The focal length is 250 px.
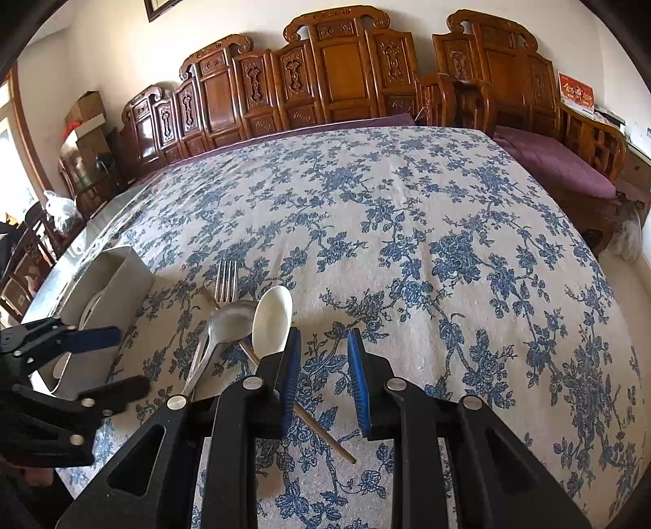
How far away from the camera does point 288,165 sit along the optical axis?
16.71 inches

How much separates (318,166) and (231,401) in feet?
1.29

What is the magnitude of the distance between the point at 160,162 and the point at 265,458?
188.8 centimetres

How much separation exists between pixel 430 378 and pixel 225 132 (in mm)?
1497

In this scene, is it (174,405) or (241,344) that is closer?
(174,405)

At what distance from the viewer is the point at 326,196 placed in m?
0.31

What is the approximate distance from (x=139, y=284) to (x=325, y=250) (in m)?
0.22

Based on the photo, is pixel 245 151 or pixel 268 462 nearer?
pixel 268 462

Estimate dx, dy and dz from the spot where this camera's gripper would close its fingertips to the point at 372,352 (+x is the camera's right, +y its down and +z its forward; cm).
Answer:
(3.1, 1.6, 3.3)

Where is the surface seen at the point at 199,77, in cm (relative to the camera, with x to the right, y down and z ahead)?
(-72.6, -115.2, 98.9)

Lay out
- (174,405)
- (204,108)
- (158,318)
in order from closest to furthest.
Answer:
(174,405), (158,318), (204,108)

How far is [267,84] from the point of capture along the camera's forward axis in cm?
98.9

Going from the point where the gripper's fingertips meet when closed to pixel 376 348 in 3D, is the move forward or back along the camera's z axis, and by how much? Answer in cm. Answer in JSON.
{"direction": "forward", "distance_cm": 3.4}

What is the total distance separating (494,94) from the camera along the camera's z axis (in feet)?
1.39

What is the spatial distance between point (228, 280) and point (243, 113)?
4.179 feet

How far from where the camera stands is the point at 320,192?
12.71 inches

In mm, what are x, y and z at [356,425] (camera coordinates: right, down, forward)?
(19, 90, 130)

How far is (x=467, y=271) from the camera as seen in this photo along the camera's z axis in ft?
0.62

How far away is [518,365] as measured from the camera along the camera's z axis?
12.6 cm

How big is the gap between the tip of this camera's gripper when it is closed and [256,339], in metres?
0.07

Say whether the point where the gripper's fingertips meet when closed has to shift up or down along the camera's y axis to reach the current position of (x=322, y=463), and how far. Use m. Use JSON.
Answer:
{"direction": "down", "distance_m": 0.073}

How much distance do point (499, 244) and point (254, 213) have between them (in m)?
0.29

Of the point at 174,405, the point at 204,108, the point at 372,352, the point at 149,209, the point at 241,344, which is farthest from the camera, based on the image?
the point at 204,108

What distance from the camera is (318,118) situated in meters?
1.06

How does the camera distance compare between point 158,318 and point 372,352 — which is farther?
point 158,318

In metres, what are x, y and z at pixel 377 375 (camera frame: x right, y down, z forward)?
(0.019, 0.036, 0.084)

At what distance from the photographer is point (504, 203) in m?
0.24
